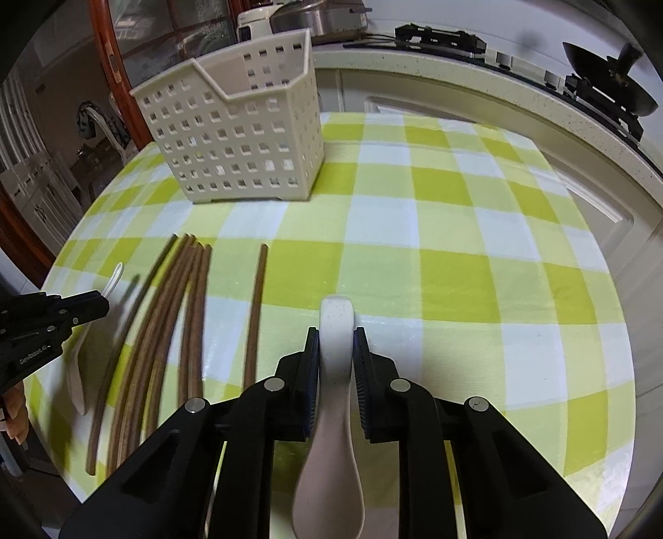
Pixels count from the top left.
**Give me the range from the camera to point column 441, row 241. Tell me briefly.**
The distance from the camera to point column 441, row 241 is 7.3 in.

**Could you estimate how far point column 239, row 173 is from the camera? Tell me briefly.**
In camera coordinates, point column 239, row 173 has a depth of 8.0 in.

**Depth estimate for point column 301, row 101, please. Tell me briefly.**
Point column 301, row 101 lies at roughly 6.4 in from the camera.

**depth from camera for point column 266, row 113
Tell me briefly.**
Measured from the camera, point column 266, row 113 is 6.0 in away.

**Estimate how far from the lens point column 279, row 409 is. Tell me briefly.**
The distance from the camera to point column 279, row 409 is 2.8 in.

